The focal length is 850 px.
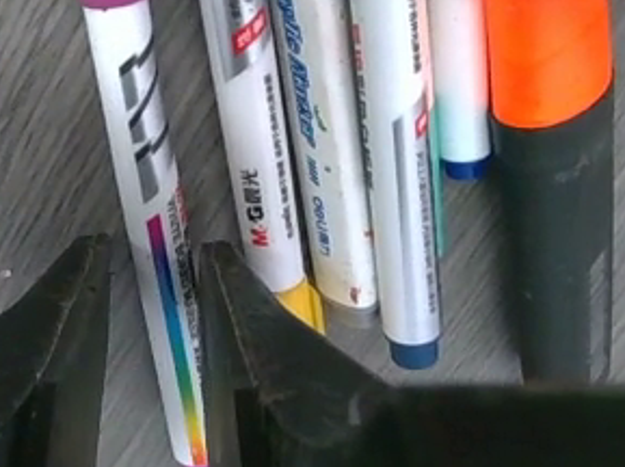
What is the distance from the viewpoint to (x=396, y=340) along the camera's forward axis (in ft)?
0.53

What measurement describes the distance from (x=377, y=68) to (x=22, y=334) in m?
0.07

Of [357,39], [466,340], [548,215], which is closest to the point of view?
[357,39]

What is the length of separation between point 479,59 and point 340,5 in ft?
0.09

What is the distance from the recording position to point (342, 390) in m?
0.08

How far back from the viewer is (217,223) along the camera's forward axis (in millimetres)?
155

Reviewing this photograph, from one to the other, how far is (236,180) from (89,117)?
0.088 ft

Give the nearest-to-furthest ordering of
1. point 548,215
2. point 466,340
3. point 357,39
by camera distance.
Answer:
point 357,39, point 548,215, point 466,340

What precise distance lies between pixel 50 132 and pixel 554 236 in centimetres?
9.0

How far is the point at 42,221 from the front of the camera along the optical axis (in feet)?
0.47

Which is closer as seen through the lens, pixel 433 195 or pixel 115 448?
pixel 433 195

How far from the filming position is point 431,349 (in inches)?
6.35

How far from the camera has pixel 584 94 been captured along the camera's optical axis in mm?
145

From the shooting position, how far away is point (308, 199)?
0.501ft

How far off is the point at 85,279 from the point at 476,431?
3.47 inches

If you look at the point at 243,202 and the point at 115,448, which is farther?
the point at 115,448

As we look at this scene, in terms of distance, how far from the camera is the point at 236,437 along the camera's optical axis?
0.237ft

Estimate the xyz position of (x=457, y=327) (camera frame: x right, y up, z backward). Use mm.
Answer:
(30, -19, -188)

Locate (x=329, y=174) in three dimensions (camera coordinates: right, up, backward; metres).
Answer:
(0.003, 0.010, -0.146)

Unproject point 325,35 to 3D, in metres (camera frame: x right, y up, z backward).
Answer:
(0.002, 0.031, -0.132)

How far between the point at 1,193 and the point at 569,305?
10.7 cm

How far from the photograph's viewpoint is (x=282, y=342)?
0.316 ft

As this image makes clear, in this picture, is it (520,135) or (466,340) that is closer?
(520,135)
